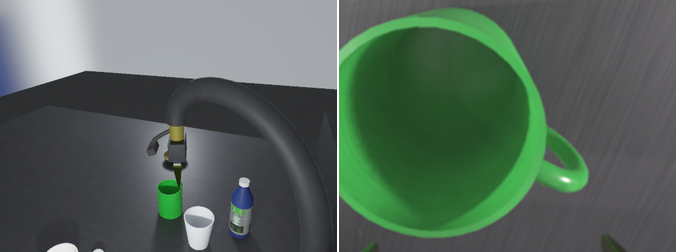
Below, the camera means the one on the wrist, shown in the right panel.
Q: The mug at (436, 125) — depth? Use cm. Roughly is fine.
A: The distance between the lens and the mug at (436, 125) is 24 cm.
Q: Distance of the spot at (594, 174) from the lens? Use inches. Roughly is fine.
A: Looking through the camera, the spot at (594, 174) is about 10 in away.
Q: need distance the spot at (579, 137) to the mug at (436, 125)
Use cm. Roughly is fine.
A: The actual distance between the spot at (579, 137) and the mug at (436, 125) is close to 10 cm.
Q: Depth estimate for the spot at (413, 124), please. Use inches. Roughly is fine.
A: The spot at (413, 124) is at a depth of 9 in.
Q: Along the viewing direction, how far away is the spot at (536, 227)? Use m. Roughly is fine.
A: Along the camera's viewing axis, the spot at (536, 227) is 0.27 m out.
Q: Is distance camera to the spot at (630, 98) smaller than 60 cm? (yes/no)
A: yes
